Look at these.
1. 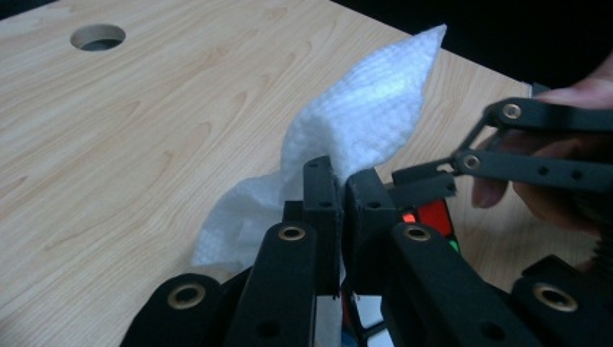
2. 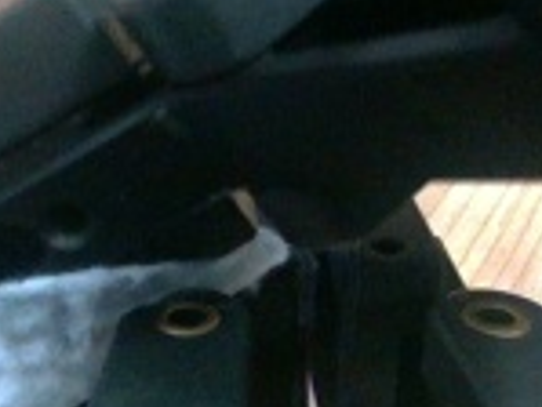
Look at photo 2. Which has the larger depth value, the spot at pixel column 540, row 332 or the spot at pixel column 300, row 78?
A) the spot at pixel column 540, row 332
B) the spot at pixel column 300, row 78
A
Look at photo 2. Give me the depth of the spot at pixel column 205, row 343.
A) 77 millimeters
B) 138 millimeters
A
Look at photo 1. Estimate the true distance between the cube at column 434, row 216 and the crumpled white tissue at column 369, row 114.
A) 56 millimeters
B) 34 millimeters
A
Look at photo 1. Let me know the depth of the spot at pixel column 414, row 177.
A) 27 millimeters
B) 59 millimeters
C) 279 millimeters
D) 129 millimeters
D
